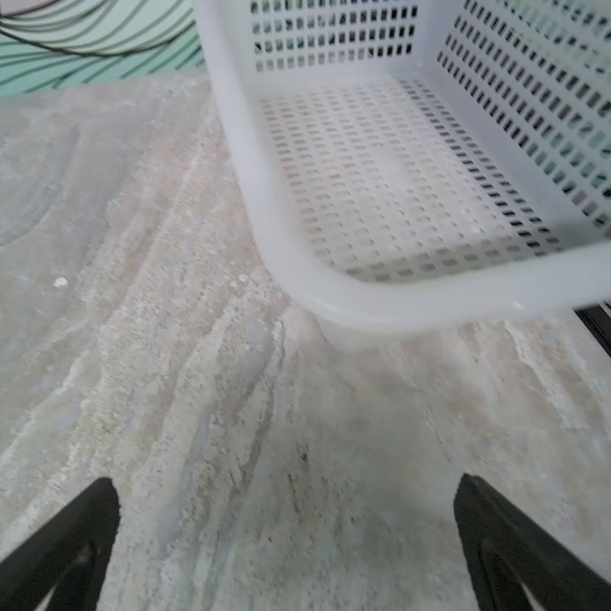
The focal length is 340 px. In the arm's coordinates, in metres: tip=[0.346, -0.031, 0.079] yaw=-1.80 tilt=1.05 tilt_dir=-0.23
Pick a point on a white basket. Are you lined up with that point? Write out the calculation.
White basket: at (449, 138)
Going straight down, the gripper lands at: (278, 514)
Gap right in the image ≈ 0.149 m
Gap up in the image ≈ 0.266 m
Image right, in the arm's axes = (cos(yaw), sin(yaw)) = (cos(-1.80), sin(-1.80)) = (-0.227, -0.974)
Image up, in the arm's axes = (-sin(yaw), cos(yaw)) = (0.974, -0.227)
Move = gap right × image right + gap up × image up = 0.149 × (-0.227, -0.974) + 0.266 × (0.974, -0.227) = (0.225, -0.206) m
Target = tip + move = (0.346, -0.031) + (0.225, -0.206) = (0.571, -0.237) m
Distance to move = √(0.225² + (-0.206)²) = 0.305 m
Lined up (within 0.02 m)? 0.305 ≥ 0.02, so no
